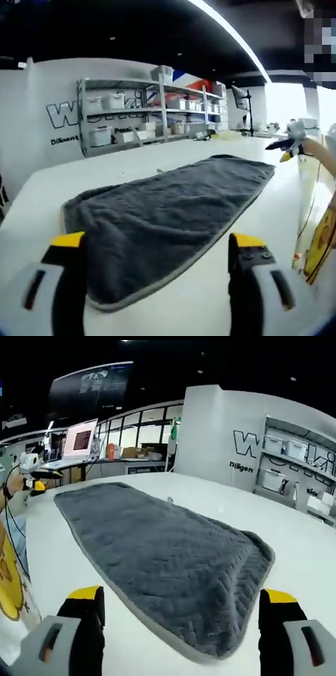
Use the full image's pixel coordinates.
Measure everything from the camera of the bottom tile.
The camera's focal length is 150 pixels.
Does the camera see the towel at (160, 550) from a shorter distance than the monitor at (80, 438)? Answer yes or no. Yes.
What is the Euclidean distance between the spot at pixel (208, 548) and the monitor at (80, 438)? Around 945 mm, point to point.
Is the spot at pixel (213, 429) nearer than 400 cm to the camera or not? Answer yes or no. Yes.
